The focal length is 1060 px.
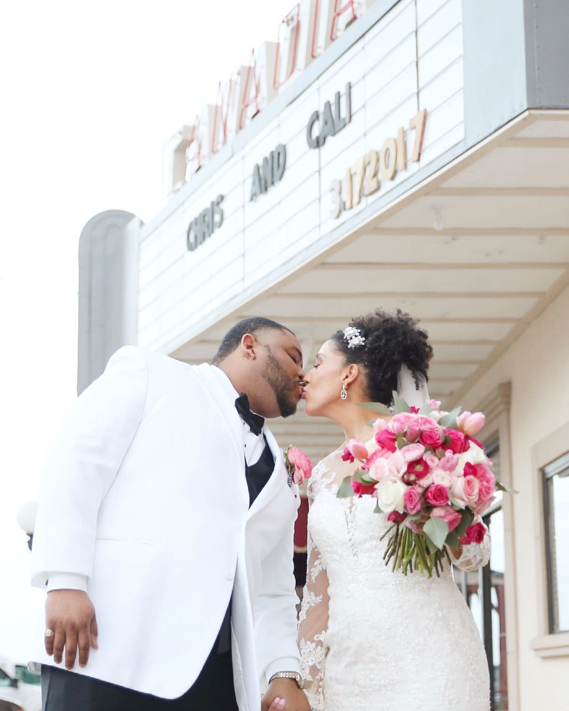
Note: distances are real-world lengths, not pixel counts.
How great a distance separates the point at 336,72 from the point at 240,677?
5929 mm

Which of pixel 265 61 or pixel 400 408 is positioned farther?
pixel 265 61

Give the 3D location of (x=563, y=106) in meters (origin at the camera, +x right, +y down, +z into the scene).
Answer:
(1.53, -1.37, 5.84)

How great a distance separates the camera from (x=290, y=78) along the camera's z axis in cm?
966

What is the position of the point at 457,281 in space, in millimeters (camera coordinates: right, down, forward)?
(1409, -606, 8648)

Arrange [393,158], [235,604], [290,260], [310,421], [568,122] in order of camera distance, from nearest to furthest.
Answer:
[235,604] < [568,122] < [393,158] < [290,260] < [310,421]

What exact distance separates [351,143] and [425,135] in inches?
42.7

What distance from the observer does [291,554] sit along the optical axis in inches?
152

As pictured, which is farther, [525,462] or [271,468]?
[525,462]

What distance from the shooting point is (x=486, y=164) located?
6.52 metres

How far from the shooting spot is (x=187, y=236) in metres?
11.0

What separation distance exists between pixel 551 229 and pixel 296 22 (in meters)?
3.52

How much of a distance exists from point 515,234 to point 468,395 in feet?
13.7

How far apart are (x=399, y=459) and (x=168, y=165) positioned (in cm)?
924

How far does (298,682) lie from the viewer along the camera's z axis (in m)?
3.71

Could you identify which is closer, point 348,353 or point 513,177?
point 348,353

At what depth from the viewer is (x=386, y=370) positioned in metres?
4.55

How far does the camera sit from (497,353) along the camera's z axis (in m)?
10.4

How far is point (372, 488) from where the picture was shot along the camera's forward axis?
400cm

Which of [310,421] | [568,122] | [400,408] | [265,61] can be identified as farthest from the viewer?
[310,421]

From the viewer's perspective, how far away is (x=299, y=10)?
9.71 m

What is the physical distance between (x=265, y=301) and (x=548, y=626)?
3.64 metres

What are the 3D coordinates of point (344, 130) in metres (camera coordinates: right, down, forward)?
(0.45, -1.69, 7.97)
